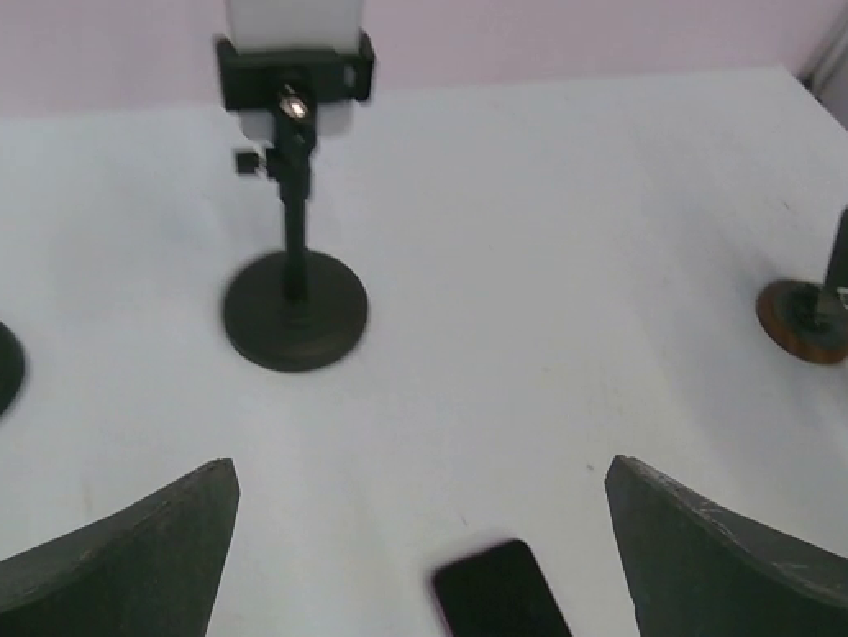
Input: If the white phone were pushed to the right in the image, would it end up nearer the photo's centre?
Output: yes
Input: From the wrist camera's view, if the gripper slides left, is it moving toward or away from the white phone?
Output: toward
